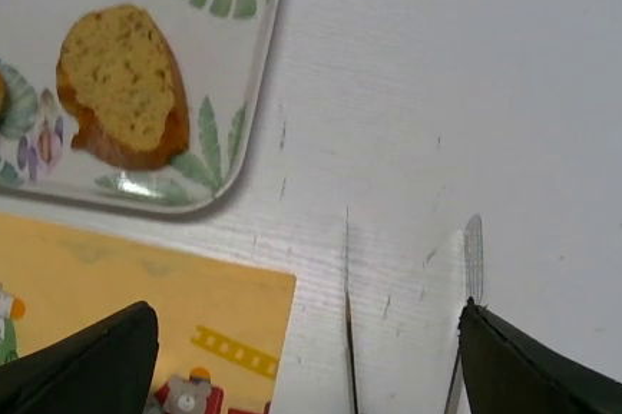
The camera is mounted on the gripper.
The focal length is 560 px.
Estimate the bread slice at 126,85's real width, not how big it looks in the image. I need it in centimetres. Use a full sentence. The breadth of the bread slice at 126,85 is about 7.9 centimetres.
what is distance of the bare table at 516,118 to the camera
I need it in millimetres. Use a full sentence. The depth of the bare table at 516,118 is 391 millimetres.
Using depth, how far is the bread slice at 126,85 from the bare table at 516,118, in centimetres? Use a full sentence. The distance of the bread slice at 126,85 from the bare table at 516,118 is about 26.2 centimetres.
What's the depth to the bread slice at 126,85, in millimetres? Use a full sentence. Along the camera's viewing axis, the bread slice at 126,85 is 354 millimetres out.
